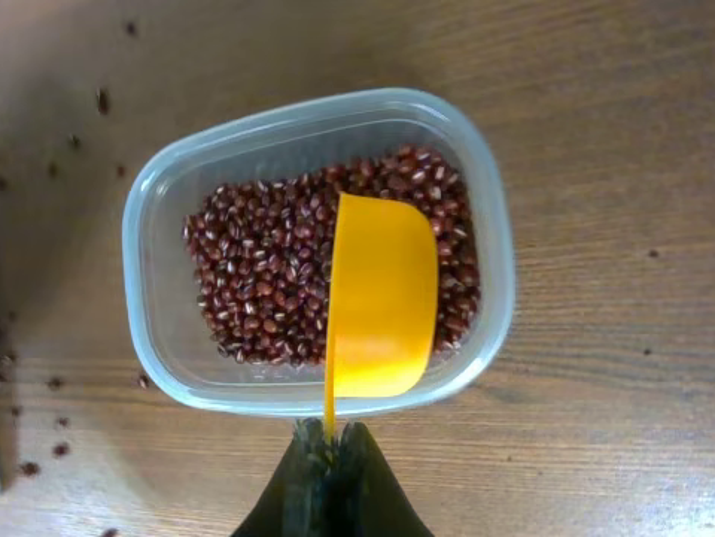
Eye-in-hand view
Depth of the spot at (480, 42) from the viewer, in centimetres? I'd estimate 24.0 cm.
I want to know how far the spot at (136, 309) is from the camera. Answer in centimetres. It's roughly 21.0 cm from the lens.
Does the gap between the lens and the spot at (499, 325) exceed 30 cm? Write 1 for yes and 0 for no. 0
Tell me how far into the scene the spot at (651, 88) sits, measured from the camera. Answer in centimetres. Somewhere near 21.7 cm.
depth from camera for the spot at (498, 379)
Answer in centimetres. Roughly 23.5 cm from the viewpoint.
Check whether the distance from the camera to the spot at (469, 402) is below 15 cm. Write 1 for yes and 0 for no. 0
